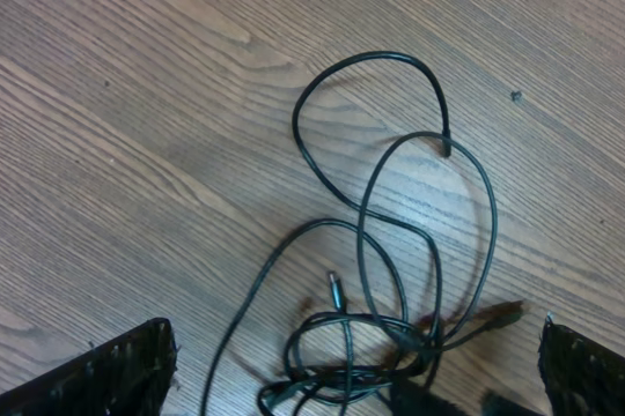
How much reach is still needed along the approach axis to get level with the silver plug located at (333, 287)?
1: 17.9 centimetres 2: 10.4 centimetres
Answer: 1
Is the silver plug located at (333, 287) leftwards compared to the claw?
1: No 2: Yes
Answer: 2
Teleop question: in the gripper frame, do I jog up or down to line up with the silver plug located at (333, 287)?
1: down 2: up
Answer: 1
